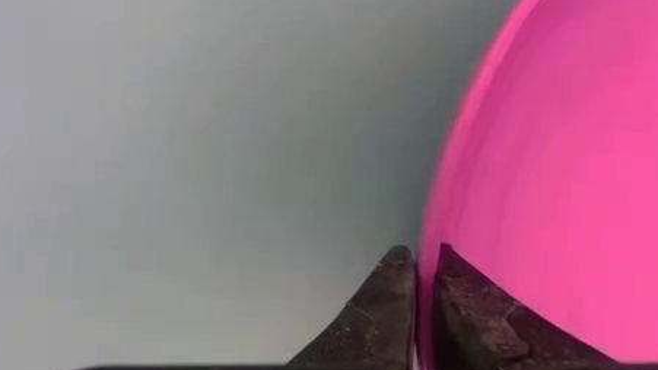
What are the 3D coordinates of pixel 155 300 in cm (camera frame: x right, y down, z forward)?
(-4.1, 2.7, 11.6)

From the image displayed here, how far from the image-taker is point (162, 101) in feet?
0.358

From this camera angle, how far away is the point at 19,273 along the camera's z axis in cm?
10.8

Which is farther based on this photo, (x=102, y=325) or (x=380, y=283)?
(x=102, y=325)

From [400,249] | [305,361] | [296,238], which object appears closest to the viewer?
[305,361]

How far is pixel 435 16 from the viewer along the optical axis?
0.120m

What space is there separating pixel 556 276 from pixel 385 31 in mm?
83

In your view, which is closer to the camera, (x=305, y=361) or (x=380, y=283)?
(x=305, y=361)

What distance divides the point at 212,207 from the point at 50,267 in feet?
0.118

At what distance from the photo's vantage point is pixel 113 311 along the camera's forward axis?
0.114 meters

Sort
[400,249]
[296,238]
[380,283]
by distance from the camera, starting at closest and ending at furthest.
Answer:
[380,283] < [400,249] < [296,238]

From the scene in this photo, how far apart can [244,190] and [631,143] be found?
0.355ft

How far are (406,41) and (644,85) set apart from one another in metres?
0.069

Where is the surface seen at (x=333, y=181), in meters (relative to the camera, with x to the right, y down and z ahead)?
(0.001, -0.001, 0.123)

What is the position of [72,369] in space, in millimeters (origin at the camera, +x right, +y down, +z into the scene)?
(-60, 43, 116)

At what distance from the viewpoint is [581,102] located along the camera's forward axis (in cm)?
12.1

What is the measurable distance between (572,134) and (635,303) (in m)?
0.061

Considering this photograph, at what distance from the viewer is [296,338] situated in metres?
0.128

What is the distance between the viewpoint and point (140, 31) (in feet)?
0.346

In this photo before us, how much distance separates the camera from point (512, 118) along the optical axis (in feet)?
0.381

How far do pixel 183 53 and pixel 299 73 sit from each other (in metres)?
0.026

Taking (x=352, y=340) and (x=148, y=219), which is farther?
(x=148, y=219)

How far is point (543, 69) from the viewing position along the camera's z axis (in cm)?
11.5
